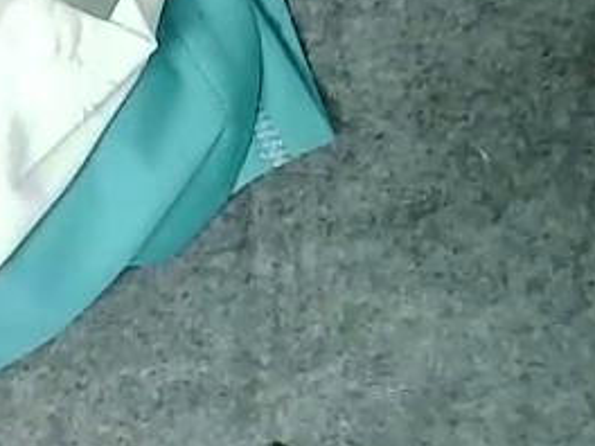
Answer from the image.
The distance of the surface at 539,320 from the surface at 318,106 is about 73 millimetres.
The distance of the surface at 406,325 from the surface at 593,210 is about 50 millimetres.
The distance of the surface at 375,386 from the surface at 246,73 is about 82 millimetres.
